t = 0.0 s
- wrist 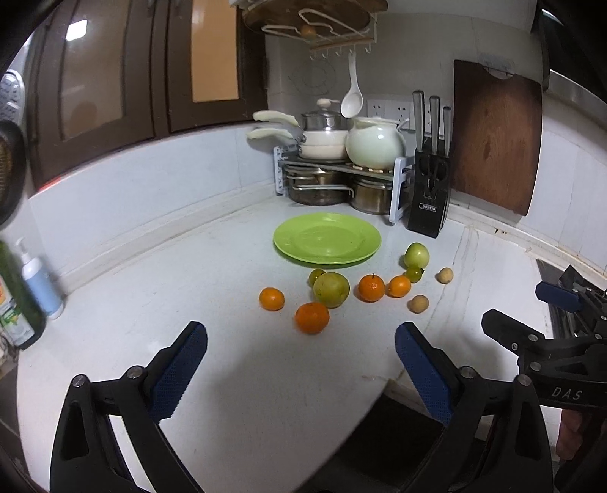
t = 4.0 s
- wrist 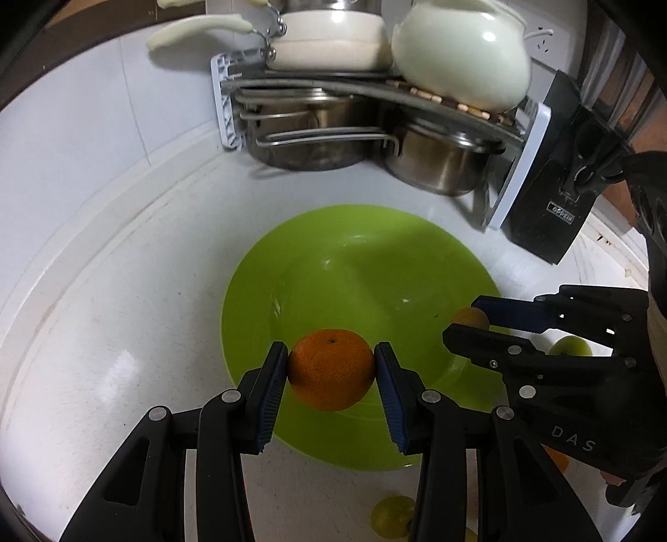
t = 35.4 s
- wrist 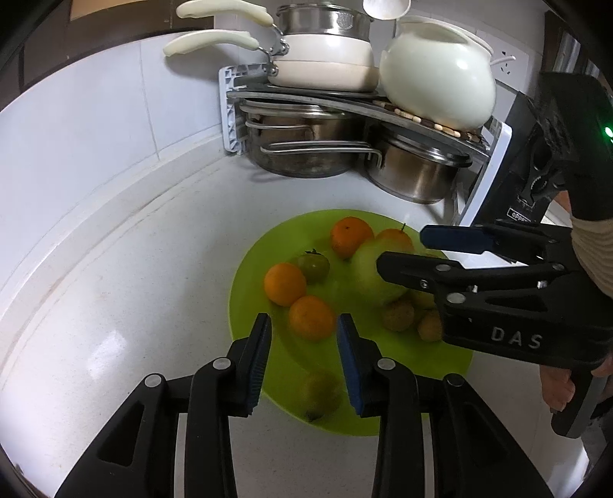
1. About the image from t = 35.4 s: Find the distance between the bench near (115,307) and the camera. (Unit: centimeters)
17.9cm or so.
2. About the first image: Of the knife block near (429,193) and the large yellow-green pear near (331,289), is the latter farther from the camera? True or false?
false
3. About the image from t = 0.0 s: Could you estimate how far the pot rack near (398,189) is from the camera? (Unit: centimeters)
Somewhere near 48.5cm.
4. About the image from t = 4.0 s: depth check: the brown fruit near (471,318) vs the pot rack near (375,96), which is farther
The pot rack is more distant.
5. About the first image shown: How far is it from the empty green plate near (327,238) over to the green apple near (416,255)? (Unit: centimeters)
Looks like 19.5cm.
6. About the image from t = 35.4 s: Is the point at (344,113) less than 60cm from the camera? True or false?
true
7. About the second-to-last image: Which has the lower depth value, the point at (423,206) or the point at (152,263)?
The point at (152,263) is nearer.
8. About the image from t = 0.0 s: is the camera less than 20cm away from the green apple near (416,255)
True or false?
false
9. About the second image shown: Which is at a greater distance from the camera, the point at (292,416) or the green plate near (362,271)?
My answer is the green plate near (362,271).
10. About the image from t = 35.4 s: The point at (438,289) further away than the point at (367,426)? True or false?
false
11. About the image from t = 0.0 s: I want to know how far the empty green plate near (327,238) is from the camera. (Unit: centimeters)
It's 49.6cm away.
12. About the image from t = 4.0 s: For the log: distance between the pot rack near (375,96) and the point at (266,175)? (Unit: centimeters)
Estimated: 17.5cm.
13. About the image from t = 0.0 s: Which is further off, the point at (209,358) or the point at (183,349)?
Farther: the point at (209,358)
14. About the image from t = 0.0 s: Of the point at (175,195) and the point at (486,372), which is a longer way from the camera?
That's the point at (175,195).
